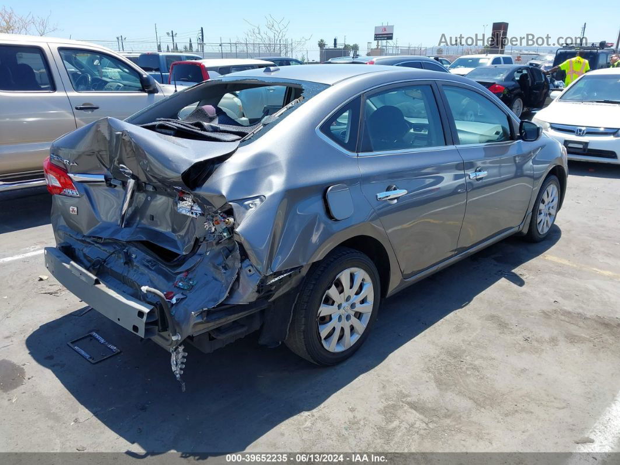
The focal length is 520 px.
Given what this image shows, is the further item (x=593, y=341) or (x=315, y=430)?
(x=593, y=341)

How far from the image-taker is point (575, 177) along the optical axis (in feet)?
28.6

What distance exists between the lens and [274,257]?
2646 mm

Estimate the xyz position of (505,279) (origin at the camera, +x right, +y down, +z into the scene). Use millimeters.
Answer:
(1791, 428, 4727)

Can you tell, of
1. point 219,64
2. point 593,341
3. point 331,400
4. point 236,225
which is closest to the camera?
point 236,225

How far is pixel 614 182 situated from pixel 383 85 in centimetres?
662

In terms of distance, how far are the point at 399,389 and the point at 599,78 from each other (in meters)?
9.44

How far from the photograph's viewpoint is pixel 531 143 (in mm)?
4852

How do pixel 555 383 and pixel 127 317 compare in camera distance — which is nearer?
pixel 127 317

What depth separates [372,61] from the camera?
13453 millimetres

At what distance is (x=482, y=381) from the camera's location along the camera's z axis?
10.7ft

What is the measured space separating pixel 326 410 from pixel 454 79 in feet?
8.92

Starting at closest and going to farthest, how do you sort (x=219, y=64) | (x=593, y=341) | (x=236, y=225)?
(x=236, y=225) < (x=593, y=341) < (x=219, y=64)

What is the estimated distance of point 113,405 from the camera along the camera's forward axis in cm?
296

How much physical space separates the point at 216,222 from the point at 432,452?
1633mm

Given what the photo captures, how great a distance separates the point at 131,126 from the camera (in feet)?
9.30

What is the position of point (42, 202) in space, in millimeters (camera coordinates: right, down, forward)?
(-3500, -391, 6765)

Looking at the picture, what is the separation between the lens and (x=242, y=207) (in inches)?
102

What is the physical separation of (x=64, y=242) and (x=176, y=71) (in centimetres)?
929

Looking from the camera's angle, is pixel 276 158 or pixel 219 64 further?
pixel 219 64

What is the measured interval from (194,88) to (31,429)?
2614mm

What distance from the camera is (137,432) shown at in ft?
9.04

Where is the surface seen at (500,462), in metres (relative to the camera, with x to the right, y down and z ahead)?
(0.97, 1.17, 2.63)
